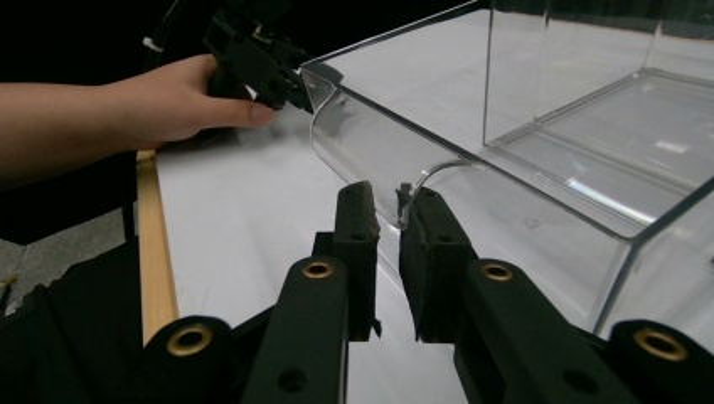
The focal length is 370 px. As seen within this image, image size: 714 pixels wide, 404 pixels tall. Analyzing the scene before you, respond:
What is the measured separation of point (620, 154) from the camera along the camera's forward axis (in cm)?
24.5

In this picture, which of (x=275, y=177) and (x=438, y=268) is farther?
(x=275, y=177)

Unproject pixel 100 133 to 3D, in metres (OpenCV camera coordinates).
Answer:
(-0.212, -0.056, 0.301)

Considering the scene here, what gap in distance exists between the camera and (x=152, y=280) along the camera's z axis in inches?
9.39

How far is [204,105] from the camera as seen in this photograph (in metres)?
0.300

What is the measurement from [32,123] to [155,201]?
106 millimetres

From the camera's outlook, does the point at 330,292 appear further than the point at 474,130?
No

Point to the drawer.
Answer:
(362, 143)

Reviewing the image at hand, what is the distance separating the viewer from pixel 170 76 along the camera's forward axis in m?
0.305

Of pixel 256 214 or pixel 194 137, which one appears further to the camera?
pixel 194 137

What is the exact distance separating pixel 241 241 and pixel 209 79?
0.561 feet

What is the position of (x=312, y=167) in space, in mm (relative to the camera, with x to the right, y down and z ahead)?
(-35, -27, 288)

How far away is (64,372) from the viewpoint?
0.685 ft

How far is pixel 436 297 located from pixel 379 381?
0.295 ft

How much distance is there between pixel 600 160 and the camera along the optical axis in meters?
0.243

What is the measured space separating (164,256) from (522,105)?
0.878 ft

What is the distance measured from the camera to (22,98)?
283 millimetres

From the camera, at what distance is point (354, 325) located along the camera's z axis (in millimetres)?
82
